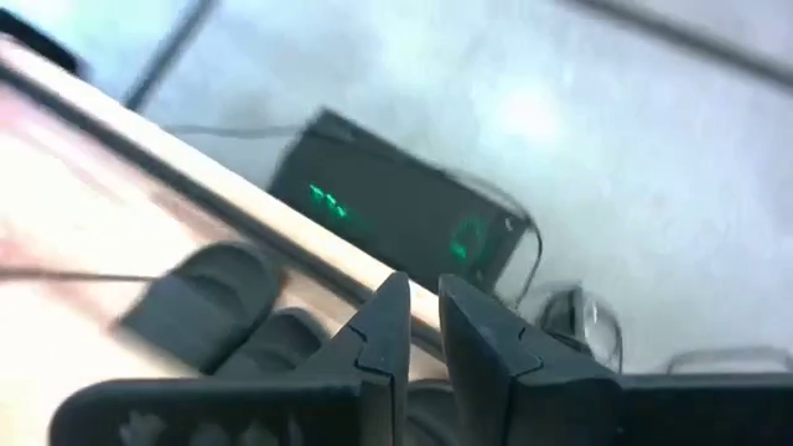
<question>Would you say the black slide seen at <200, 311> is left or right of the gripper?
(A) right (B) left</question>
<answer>B</answer>
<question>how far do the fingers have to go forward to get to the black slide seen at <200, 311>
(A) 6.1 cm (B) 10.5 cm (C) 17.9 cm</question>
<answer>C</answer>
